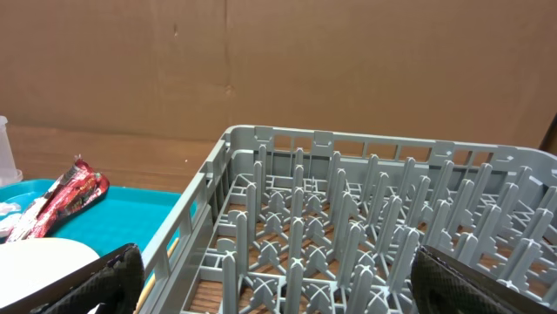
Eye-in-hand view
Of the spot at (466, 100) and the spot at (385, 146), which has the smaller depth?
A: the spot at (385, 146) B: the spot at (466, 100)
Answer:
A
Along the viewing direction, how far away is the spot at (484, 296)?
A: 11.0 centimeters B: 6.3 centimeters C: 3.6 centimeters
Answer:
B
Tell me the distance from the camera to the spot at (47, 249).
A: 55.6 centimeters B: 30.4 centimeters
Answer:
B
